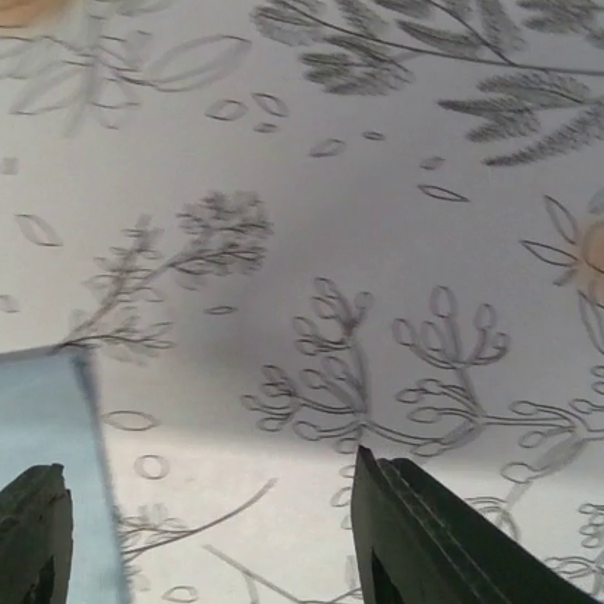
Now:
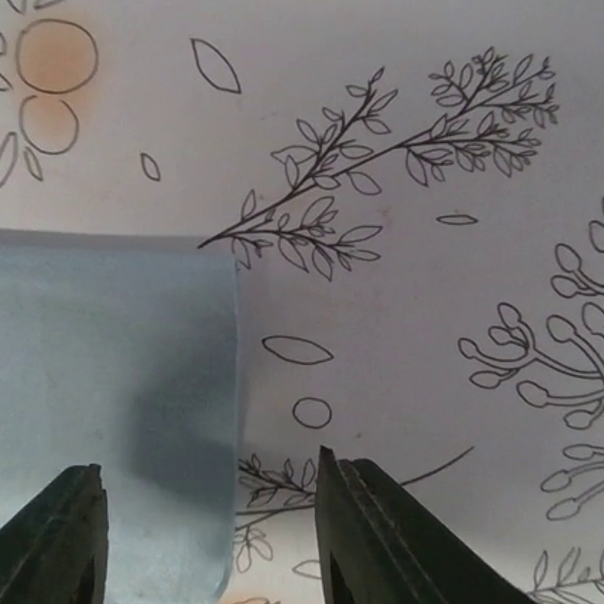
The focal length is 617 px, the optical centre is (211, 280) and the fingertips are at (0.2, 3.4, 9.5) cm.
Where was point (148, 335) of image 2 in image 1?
[27, 424]
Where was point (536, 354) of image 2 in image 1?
[300, 400]
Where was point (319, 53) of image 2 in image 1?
[102, 212]
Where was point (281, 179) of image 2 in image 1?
[94, 299]
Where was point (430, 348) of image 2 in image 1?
[222, 406]
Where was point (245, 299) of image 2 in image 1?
[88, 388]
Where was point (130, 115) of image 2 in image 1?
out of view
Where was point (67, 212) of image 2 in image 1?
out of view
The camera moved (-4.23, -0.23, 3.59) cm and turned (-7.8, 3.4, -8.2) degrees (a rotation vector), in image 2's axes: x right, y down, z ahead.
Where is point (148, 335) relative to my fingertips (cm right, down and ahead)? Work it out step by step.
In image 1: (27, 424)
Lens distortion: small
Without the rotation = (27, 424) rotated by (7.8, -3.4, 8.2) degrees = (-22, 310)
Disparity in x = -22 - 148 = -170 px
Pixels from centre = -22 - 211 = -233 px
Depth = (focal length * move right - pixels from centre * move ahead) / disparity = (617 * (-4.23) - (-233) * 3.59) / (-170) = (-2609.91 - (-836.47)) / (-170) = -1773.44 / (-170) = 10.4 cm
Right of the camera = (x - centre x) * depth / focal length = (148 - 211) * 10.4 / 617 = -1.1 cm
Down from the camera = (y - centre y) * depth / focal length = (335 - 280) * 10.4 / 617 = 0.9 cm
Offset = (right, down, depth) - fingertips = (-1.1, 0.9, 10.4) - (0.2, 3.4, 9.5) = (-1.3, -2.5, 0.9) cm
Between the fingers? no
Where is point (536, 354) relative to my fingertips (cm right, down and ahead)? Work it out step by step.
In image 1: (300, 400)
Lens distortion: small
Without the rotation = (300, 400) rotated by (7.8, -3.4, 8.2) degrees = (250, 323)
Disparity in x = 250 - 536 = -286 px
Pixels from centre = 250 - 211 = 39 px
Depth = (focal length * move right - pixels from centre * move ahead) / disparity = (617 * (-4.23) - 39 * 3.59) / (-286) = (-2609.91 - 140.01) / (-286) = -2749.92 / (-286) = 9.6 cm
Right of the camera = (x - centre x) * depth / focal length = (536 - 211) * 9.6 / 617 = 5.1 cm
Down from the camera = (y - centre y) * depth / focal length = (354 - 280) * 9.6 / 617 = 1.2 cm
Offset = (right, down, depth) - fingertips = (5.1, 1.2, 9.6) - (0.2, 3.4, 9.5) = (4.9, -2.2, 0.1) cm
Between the fingers? no
